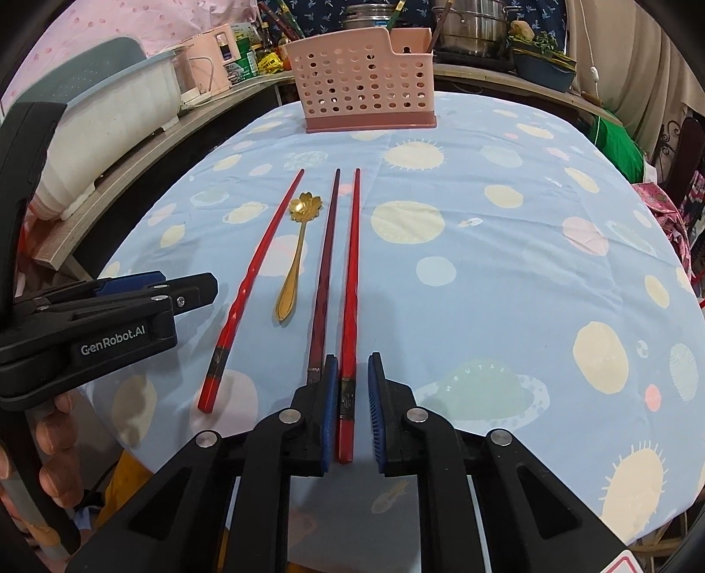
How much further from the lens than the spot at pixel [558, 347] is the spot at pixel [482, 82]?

By about 44.2 cm.

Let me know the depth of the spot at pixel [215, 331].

Around 16.0 cm.

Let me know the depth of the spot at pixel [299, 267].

About 18.1 cm.

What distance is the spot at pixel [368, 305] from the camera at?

The camera is 15.5 cm from the spot at pixel [368, 305].

